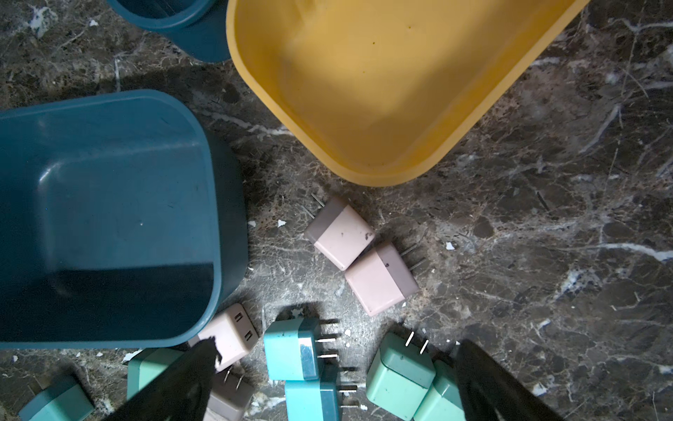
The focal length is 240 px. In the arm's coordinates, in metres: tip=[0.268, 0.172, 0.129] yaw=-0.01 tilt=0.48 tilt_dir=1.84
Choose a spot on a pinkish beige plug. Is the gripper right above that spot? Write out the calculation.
Pinkish beige plug: at (379, 278)
Where the gripper would land: (351, 281)
Gap right in the picture ≈ 0.023 m
Gap up in the picture ≈ 0.003 m
Picture right, in the arm's axes = (cos(yaw), sin(yaw)) = (cos(-0.01), sin(-0.01)) = (1.000, -0.010)
Picture up, in the arm's axes = (-sin(yaw), cos(yaw)) = (0.010, 1.000)
Move = gap right · picture right + gap up · picture up = 0.023 · (1.000, -0.010) + 0.003 · (0.010, 1.000) = (0.023, 0.003) m
Goal = tip + move = (0.268, 0.172) + (0.023, 0.003) = (0.291, 0.175) m
Distance to move = √(0.023² + 0.003²) = 0.023 m
Lined up (within 0.02 m)? 0.023 ≥ 0.02, so no
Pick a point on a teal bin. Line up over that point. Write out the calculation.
Teal bin: at (124, 231)
Where the gripper would land: (351, 281)
Gap right in the picture ≈ -0.226 m
Gap up in the picture ≈ 0.032 m
Picture right, in the arm's axes = (cos(yaw), sin(yaw)) = (cos(-0.01), sin(-0.01)) = (1.000, -0.010)
Picture up, in the arm's axes = (-sin(yaw), cos(yaw)) = (0.010, 1.000)
Move = gap right · picture right + gap up · picture up = -0.226 · (1.000, -0.010) + 0.032 · (0.010, 1.000) = (-0.226, 0.034) m
Goal = tip + move = (0.268, 0.172) + (-0.226, 0.034) = (0.042, 0.206) m
Distance to move = √((-0.226)² + 0.034²) = 0.229 m
Lined up before the move (within 0.02 m)? 0.229 ≥ 0.02, so no
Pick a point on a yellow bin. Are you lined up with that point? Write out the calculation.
Yellow bin: at (379, 78)
Where the gripper would land: (351, 281)
Gap right in the picture ≈ 0.023 m
Gap up in the picture ≈ 0.157 m
Picture right, in the arm's axes = (cos(yaw), sin(yaw)) = (cos(-0.01), sin(-0.01)) = (1.000, -0.010)
Picture up, in the arm's axes = (-sin(yaw), cos(yaw)) = (0.010, 1.000)
Move = gap right · picture right + gap up · picture up = 0.023 · (1.000, -0.010) + 0.157 · (0.010, 1.000) = (0.025, 0.157) m
Goal = tip + move = (0.268, 0.172) + (0.025, 0.157) = (0.293, 0.329) m
Distance to move = √(0.025² + 0.157²) = 0.159 m
Lined up (within 0.02 m)? 0.159 ≥ 0.02, so no
